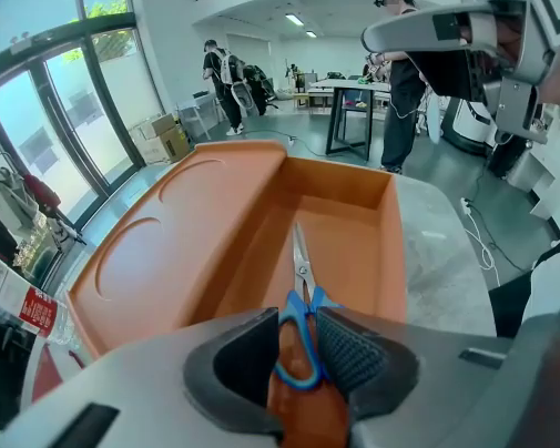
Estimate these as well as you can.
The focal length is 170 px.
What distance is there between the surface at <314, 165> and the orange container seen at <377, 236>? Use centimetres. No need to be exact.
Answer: ~11 centimetres
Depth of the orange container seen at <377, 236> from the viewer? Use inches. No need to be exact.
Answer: ~6 inches
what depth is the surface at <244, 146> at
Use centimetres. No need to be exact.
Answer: ~20 centimetres
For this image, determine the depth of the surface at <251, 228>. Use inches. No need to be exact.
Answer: ~6 inches
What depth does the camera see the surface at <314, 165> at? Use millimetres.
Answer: ~182 millimetres
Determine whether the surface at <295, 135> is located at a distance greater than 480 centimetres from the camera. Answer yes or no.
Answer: no
